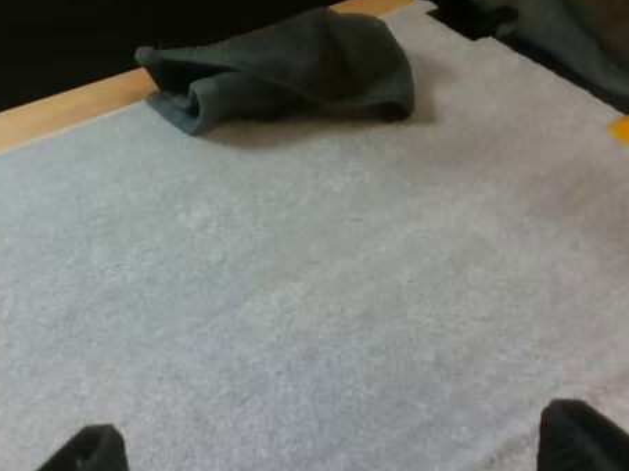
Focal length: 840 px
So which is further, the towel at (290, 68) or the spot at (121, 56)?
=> the spot at (121, 56)
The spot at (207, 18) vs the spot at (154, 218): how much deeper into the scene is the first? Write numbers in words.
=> two hundred thirty-eight millimetres
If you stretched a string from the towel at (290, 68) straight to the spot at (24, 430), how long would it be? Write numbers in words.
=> three hundred sixty-seven millimetres
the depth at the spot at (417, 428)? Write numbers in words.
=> four hundred ninety-seven millimetres
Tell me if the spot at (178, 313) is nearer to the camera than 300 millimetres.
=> no
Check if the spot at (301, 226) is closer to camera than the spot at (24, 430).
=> no
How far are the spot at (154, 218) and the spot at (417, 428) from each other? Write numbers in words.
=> two hundred fifty millimetres
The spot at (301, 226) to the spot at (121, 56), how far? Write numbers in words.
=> three hundred four millimetres
